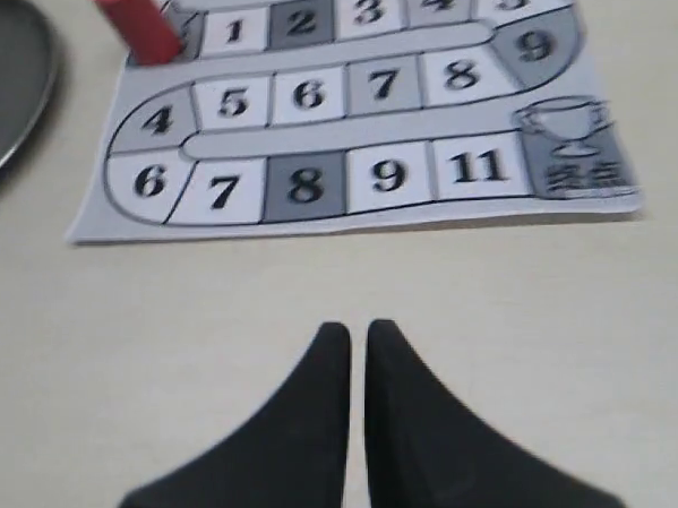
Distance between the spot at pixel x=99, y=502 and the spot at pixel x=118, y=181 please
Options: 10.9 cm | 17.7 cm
17.7 cm

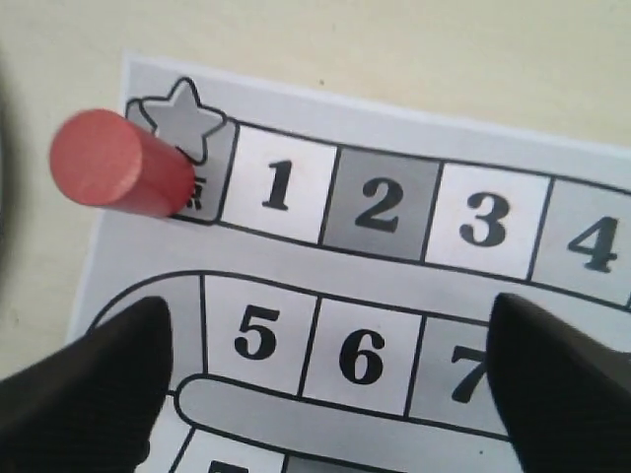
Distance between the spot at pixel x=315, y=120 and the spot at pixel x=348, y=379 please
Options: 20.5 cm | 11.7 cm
11.7 cm

